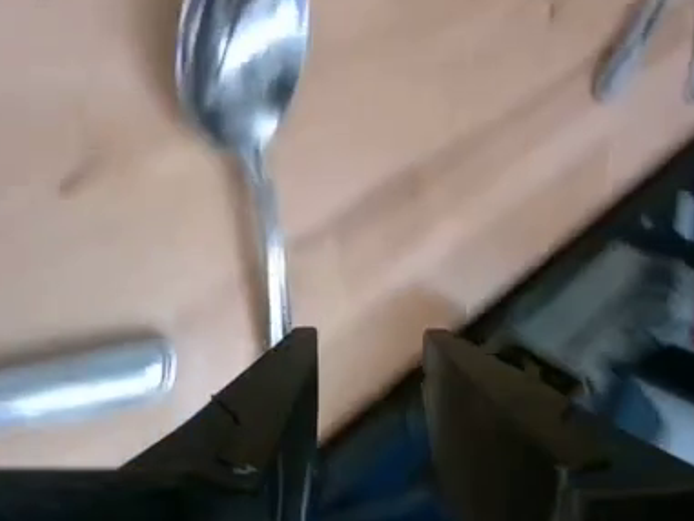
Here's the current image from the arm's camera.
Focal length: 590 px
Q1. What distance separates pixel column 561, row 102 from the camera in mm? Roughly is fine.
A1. ~270 millimeters.

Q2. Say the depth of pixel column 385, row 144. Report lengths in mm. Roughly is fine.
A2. ~205 millimeters.

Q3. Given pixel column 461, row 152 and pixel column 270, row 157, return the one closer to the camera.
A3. Pixel column 270, row 157.

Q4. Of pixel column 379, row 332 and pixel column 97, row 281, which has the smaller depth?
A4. Pixel column 97, row 281.

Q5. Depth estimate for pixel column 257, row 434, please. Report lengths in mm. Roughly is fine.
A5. ~66 millimeters.

